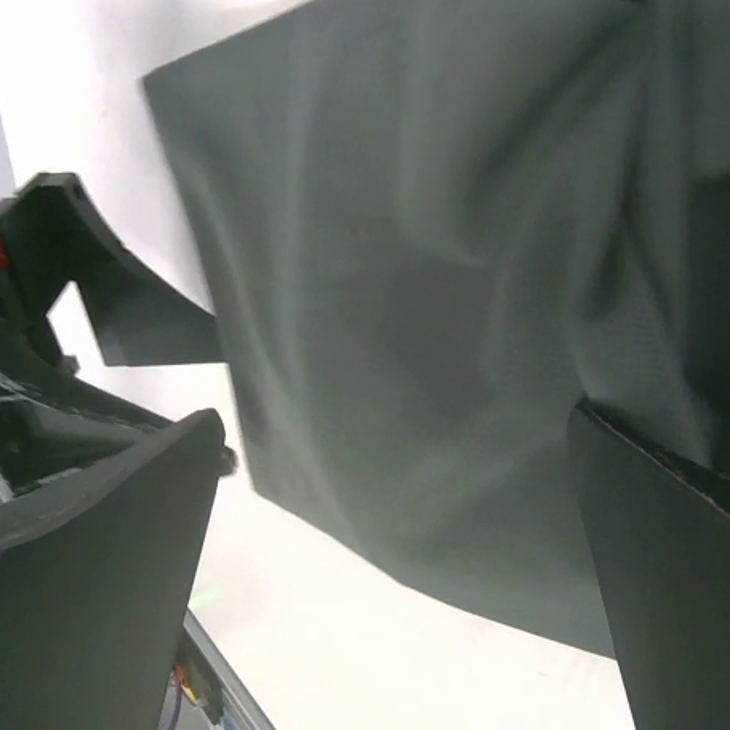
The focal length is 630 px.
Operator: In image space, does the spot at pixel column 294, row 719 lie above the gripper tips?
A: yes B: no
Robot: B
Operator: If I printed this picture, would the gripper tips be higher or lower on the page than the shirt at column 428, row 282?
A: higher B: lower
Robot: B
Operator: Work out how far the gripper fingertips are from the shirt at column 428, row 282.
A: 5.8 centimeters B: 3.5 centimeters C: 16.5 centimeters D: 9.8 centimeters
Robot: A
